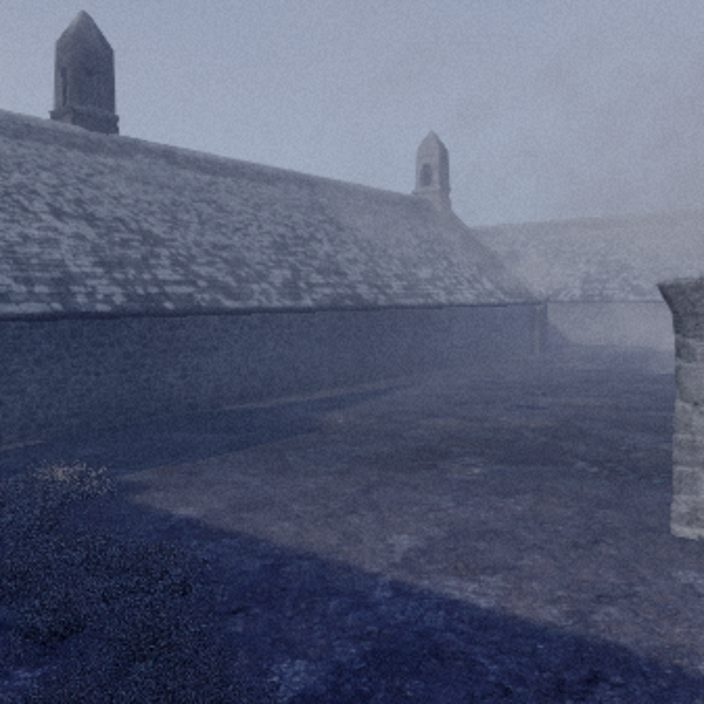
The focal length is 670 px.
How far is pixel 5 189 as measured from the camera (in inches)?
686

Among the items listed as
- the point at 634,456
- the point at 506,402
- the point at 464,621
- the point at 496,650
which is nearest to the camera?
the point at 496,650

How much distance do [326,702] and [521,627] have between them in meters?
2.18

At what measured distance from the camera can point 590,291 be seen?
4561 cm

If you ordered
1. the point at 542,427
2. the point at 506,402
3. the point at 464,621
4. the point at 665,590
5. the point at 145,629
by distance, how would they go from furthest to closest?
the point at 506,402, the point at 542,427, the point at 665,590, the point at 464,621, the point at 145,629

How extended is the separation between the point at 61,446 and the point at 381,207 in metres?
23.5

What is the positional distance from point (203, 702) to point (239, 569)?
3068 mm

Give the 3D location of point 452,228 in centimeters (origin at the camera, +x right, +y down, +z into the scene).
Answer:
(569, -715, 3864)

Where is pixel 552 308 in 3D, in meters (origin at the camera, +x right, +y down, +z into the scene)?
(13.73, -3.09, 46.72)

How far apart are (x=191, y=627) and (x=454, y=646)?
235 centimetres

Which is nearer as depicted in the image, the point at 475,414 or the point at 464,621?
the point at 464,621

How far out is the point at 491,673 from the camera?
18.6 feet

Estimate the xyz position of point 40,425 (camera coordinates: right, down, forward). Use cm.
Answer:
(-715, 166, 1505)

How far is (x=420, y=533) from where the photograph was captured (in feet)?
29.5

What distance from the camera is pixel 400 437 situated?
15.2m

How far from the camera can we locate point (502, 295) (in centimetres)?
3482

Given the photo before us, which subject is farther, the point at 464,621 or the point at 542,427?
the point at 542,427

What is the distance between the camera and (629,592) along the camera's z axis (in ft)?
23.8

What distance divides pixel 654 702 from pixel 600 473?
7135mm

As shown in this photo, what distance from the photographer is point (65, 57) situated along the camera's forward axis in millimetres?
22221

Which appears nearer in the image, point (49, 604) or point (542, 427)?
point (49, 604)

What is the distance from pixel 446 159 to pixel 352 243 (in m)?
15.1

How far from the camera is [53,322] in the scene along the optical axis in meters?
15.2
